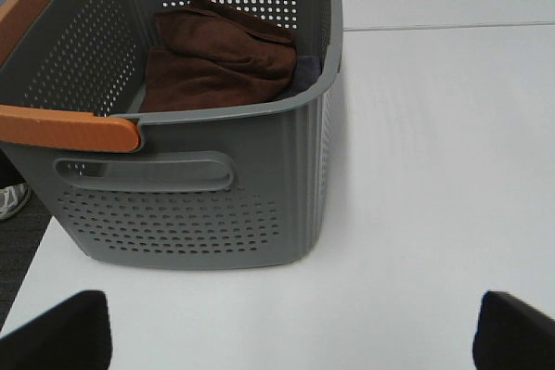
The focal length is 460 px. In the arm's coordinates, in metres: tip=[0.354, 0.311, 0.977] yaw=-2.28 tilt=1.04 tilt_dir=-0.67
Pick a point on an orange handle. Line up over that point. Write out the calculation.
Orange handle: at (65, 126)
Going straight down, the gripper lands: below the image
Offset right in the image ≈ -0.139 m
Offset up in the image ≈ 0.155 m
Image right, in the arm's axes = (cos(yaw), sin(yaw)) = (cos(-2.28), sin(-2.28)) = (-0.651, -0.759)
Image up, in the arm's axes = (-sin(yaw), cos(yaw)) = (0.759, -0.651)
Move = offset right · image right + offset up · image up = -0.139 · (-0.651, -0.759) + 0.155 · (0.759, -0.651) = (0.208, 0.005) m
Goal = tip + move = (0.354, 0.311) + (0.208, 0.005) = (0.562, 0.316) m
Length of the move = √(0.208² + 0.005²) = 0.208 m
Lined up before the move (within 0.02 m)? 0.208 ≥ 0.02, so no
